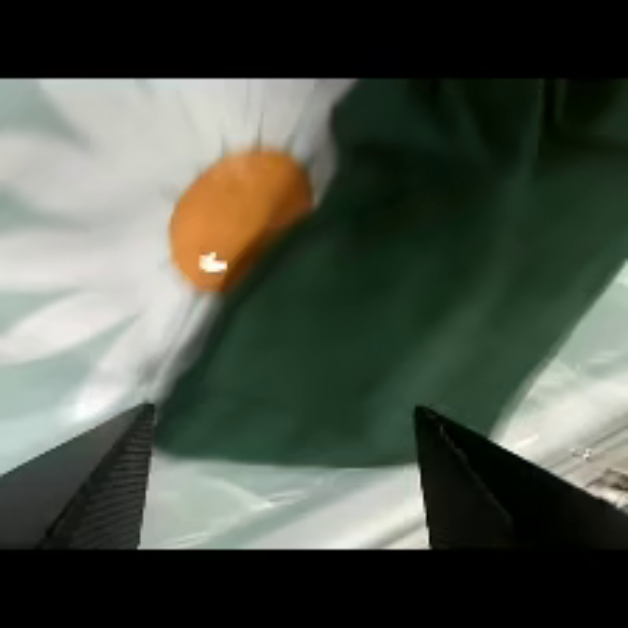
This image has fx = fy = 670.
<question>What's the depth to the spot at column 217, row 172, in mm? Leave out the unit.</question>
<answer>156</answer>
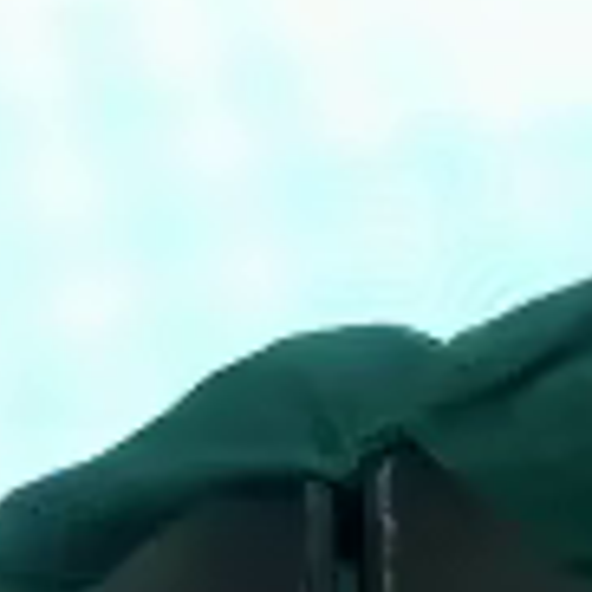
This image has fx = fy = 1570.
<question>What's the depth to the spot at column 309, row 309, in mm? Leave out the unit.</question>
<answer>743</answer>
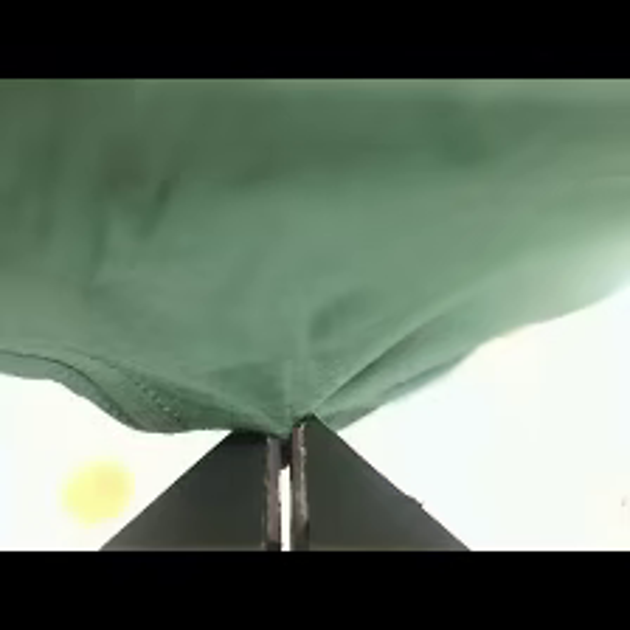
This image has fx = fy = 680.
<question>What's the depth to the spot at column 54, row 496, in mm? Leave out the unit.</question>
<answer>316</answer>
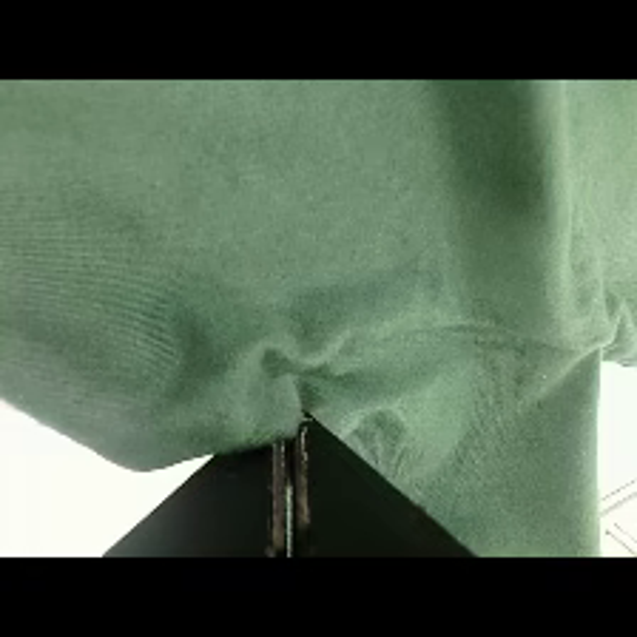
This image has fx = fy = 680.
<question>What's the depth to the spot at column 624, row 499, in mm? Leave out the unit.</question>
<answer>409</answer>
